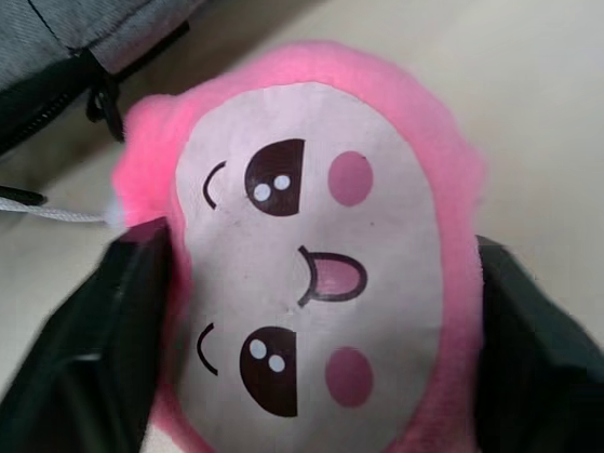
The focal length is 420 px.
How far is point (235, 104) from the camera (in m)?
0.090
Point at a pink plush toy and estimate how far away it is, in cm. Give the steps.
Pixel: (314, 183)
Edges: (174, 247), (475, 247)
Span in the image = 475 - 174 = 301 px
True span: about 5.6 cm
Depth = focal length * true span / span in the image = 420 * 5.6 / 301 = 7.8 cm
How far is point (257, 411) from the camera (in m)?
0.074
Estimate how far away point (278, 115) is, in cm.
8.4
